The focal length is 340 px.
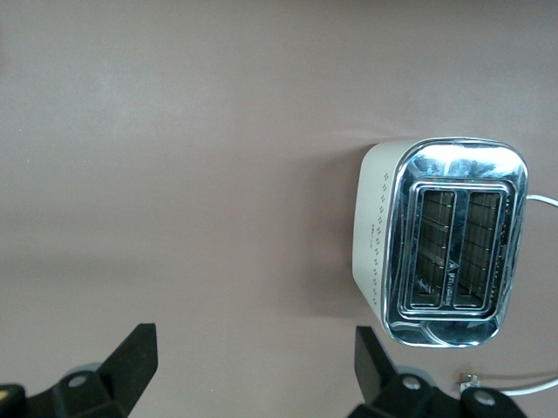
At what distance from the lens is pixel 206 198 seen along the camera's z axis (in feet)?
1.772

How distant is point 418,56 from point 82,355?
2.443 feet

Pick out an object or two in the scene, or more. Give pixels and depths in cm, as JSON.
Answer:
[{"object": "toaster", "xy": [445, 240], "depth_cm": 38.1}]

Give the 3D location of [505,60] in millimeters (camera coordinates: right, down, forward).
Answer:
(343, -230, 512)

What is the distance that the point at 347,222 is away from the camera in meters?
0.552

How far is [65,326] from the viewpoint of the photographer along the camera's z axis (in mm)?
574

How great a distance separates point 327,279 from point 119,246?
34.9 centimetres

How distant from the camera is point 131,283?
1.846 ft

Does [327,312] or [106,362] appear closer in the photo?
[106,362]

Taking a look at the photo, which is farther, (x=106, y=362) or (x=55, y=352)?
(x=55, y=352)

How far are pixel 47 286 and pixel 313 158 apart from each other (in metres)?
0.491

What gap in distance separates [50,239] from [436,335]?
0.590 m

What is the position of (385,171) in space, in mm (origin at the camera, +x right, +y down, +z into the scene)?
(124, -47, 401)

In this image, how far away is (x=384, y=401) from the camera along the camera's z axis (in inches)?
3.78

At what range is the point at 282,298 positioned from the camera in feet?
1.882

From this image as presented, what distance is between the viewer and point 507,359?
605 mm

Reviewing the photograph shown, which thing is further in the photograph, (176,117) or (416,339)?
(176,117)

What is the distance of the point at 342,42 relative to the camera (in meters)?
0.502
